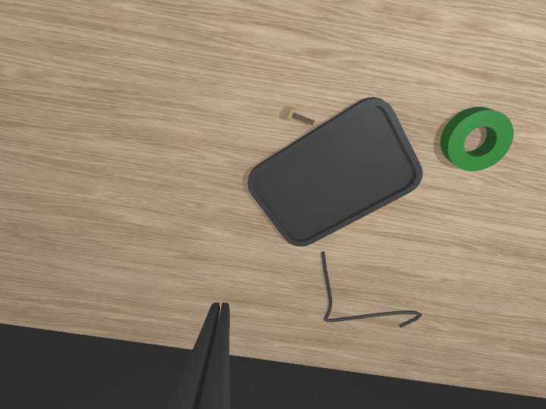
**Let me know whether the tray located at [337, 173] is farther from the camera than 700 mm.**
no

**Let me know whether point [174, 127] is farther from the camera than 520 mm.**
no

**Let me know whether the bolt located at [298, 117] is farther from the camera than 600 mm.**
no

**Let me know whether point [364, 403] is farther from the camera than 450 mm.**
yes

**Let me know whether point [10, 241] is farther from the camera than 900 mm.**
no

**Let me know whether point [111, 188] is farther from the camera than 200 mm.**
yes

